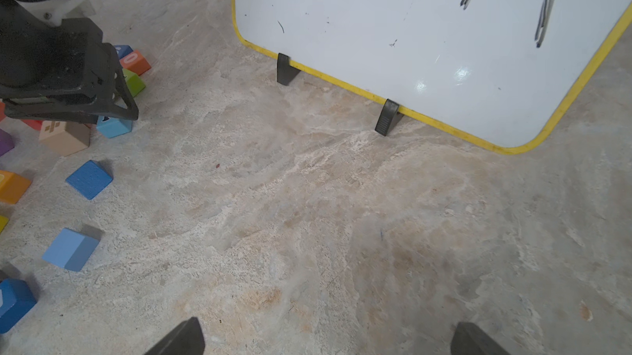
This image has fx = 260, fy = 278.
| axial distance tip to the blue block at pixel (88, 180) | 7.5 inches |
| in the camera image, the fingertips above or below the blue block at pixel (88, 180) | below |
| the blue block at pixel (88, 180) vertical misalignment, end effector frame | down 1.3 inches |
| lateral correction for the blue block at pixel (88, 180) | left |
